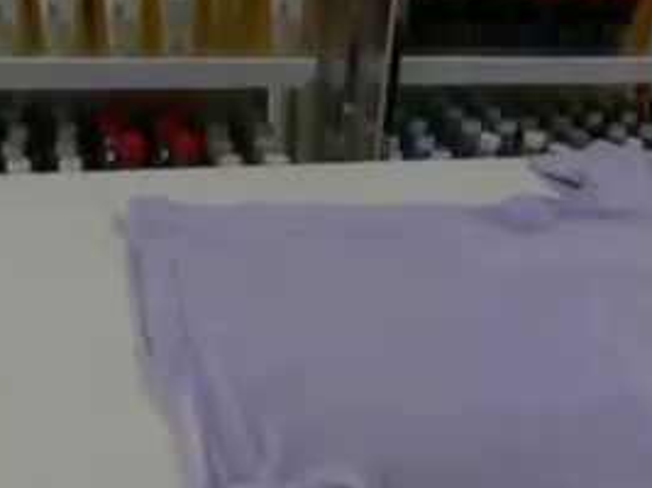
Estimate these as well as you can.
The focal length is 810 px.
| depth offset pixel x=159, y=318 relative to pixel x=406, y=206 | -14.1 cm |
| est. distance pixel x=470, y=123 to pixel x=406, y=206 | 81.5 cm |
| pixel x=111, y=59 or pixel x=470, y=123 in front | pixel x=111, y=59 |
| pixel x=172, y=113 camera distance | 122.3 cm |
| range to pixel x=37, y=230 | 49.5 cm |
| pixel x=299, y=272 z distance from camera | 47.3 cm |
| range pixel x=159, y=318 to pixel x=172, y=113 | 84.5 cm |
